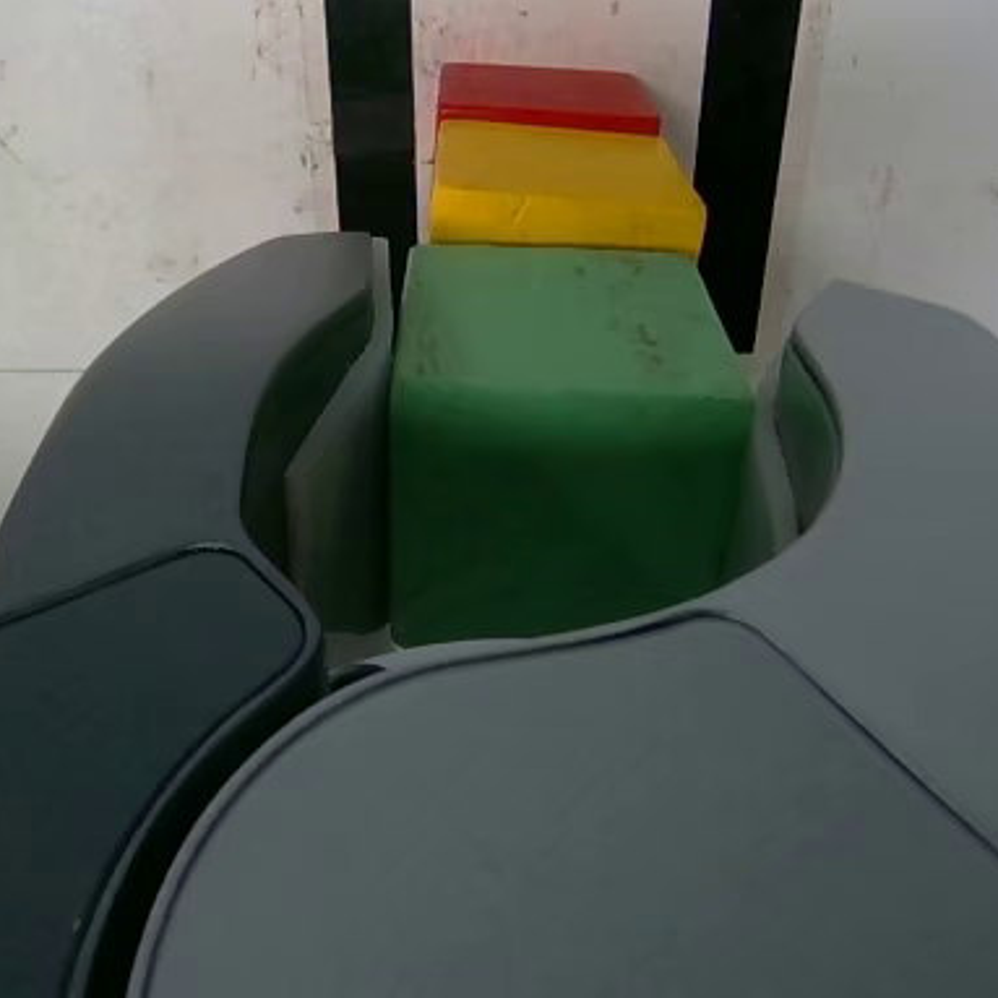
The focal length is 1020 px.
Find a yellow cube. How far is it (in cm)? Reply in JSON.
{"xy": [512, 183], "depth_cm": 14.6}
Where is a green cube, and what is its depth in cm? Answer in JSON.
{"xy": [569, 410], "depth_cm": 10.8}
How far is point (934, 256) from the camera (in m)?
0.226
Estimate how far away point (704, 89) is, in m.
0.213
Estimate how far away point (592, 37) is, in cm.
21.0
